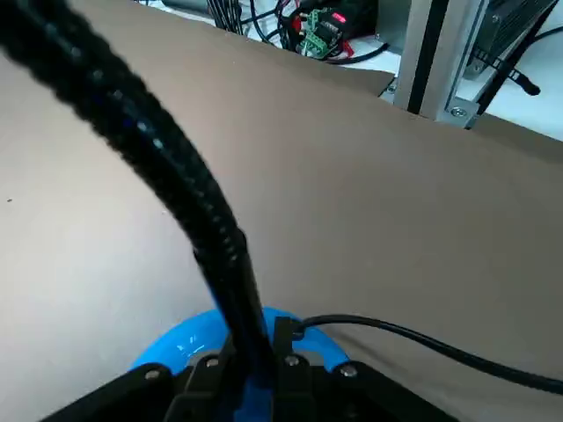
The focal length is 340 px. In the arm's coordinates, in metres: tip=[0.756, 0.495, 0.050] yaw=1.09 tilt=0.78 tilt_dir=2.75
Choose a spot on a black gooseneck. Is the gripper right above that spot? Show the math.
Black gooseneck: pixel (189, 189)
Where the gripper would land: (263, 331)
Gap right in the picture ≈ 0.005 m (as if seen from straight overhead; perspective puts the point's pixel left of the landing spot)
Gap up in the picture ≈ -0.016 m (as if seen from straight overhead; perspective puts the point's pixel above the landing spot)
Picture right, in the arm's axes = (cos(yaw), sin(yaw)) = (cos(1.09), sin(1.09)) = (0.462, 0.887)
Picture up, in the arm's axes = (-sin(yaw), cos(yaw)) = (-0.887, 0.462)
Move = gap right * picture right + gap up * picture up = 0.005 * (0.462, 0.887) + (-0.016) * (-0.887, 0.462) = (0.017, -0.003) m
New position = tip + move = (0.756, 0.495) + (0.017, -0.003) = (0.773, 0.492) m
Distance to move = sqrt(0.017^2 + (-0.003)^2) = 0.017 m
Lined up (within 0.02 m)? 0.017 < 0.02, so yes
